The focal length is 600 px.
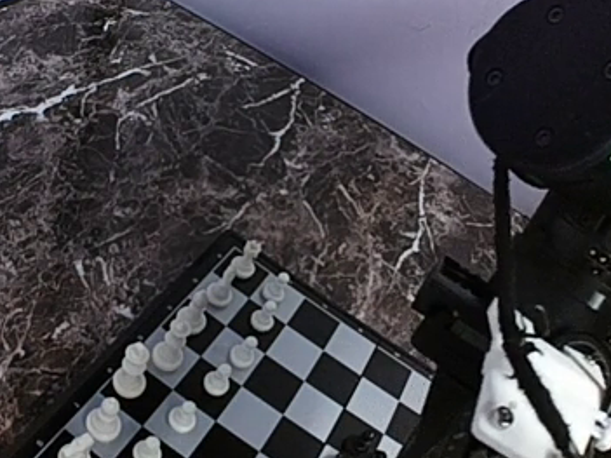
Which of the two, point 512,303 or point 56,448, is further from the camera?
point 56,448

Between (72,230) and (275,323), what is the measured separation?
0.16 m

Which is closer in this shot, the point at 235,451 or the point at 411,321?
the point at 235,451

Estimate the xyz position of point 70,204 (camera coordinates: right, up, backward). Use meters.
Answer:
(-0.176, 0.016, -0.424)

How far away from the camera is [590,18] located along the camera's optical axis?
0.490 feet

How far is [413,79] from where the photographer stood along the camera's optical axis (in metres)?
0.71

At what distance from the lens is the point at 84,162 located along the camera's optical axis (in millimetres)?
456

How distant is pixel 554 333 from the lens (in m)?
0.21

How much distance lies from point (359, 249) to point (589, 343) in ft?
1.04

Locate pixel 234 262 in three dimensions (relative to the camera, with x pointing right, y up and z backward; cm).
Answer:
(-5.1, -2.4, -42.5)

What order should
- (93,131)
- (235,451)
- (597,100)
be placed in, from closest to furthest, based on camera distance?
(597,100) → (235,451) → (93,131)

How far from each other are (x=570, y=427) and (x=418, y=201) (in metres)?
0.46

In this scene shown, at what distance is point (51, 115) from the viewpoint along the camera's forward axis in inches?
18.72

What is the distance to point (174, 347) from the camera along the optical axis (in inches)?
14.10

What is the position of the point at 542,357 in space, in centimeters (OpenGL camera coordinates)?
(7.8, -4.3, -18.5)

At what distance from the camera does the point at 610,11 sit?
0.14 meters

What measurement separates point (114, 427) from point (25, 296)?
11.4cm

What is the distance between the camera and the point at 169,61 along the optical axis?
0.59 meters

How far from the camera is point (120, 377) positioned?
0.33 m

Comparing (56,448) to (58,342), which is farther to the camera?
(58,342)

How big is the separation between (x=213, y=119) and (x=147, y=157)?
9.5 cm

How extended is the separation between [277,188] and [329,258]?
0.08 metres

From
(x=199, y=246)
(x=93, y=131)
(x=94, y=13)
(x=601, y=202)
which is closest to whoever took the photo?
(x=601, y=202)
